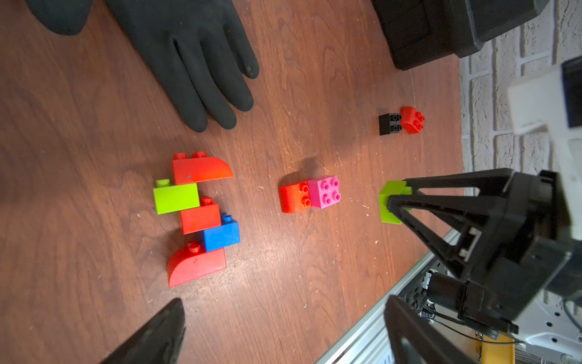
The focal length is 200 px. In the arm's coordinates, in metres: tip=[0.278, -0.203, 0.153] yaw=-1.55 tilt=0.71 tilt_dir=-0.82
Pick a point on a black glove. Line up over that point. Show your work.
Black glove: pixel (188, 38)
Going straight down, the gripper lands at: (222, 243)
Error right in the picture ≈ -0.027 m
Error up in the picture ≈ 0.164 m
Picture right, in the arm's axes = (cos(yaw), sin(yaw)) = (cos(-1.55), sin(-1.55)) = (0.021, -1.000)
Picture up, in the arm's axes = (-sin(yaw), cos(yaw)) = (1.000, 0.021)
Move = error right * picture right + error up * picture up = -0.027 * (0.021, -1.000) + 0.164 * (1.000, 0.021) = (0.163, 0.030) m
Goal = tip + move = (0.278, -0.203) + (0.163, 0.030) = (0.441, -0.173) m
Length of the move = sqrt(0.163^2 + 0.030^2) = 0.166 m
Lined up before the move (within 0.02 m)? 0.166 >= 0.02, so no
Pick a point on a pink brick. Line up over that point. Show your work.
Pink brick: pixel (324, 187)
Going straight down, the gripper lands at: (222, 243)
Error right in the picture ≈ 0.119 m
Error up in the picture ≈ 0.046 m
Picture right, in the arm's axes = (cos(yaw), sin(yaw)) = (cos(-1.55), sin(-1.55)) = (0.021, -1.000)
Picture up, in the arm's axes = (-sin(yaw), cos(yaw)) = (1.000, 0.021)
Move = error right * picture right + error up * picture up = 0.119 * (0.021, -1.000) + 0.046 * (1.000, 0.021) = (0.048, -0.118) m
Goal = tip + move = (0.278, -0.203) + (0.048, -0.118) = (0.326, -0.321) m
Length of the move = sqrt(0.048^2 + (-0.118)^2) = 0.127 m
Lined up before the move (within 0.02 m)? 0.127 >= 0.02, so no
